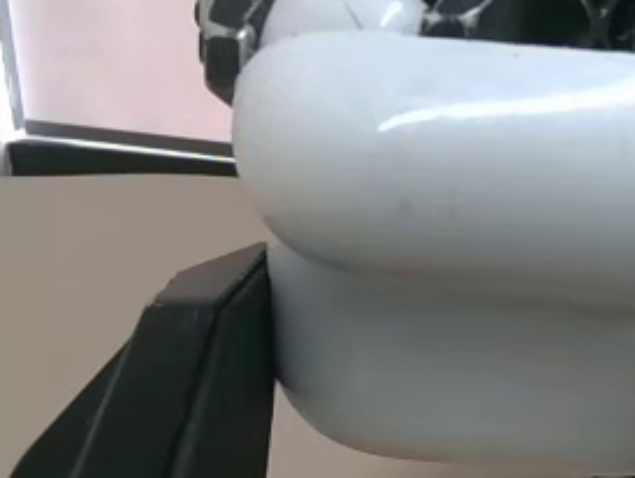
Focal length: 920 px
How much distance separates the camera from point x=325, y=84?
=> ~7.3 centimetres
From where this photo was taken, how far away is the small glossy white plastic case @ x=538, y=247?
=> ~7.1 centimetres
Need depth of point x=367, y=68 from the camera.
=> ~7.4 centimetres
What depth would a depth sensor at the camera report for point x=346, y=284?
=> ~8.6 centimetres
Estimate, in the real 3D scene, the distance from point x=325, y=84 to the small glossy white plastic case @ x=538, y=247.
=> ~2.1 centimetres
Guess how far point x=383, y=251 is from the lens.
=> ~7.4 centimetres
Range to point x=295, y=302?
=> ~9.2 centimetres
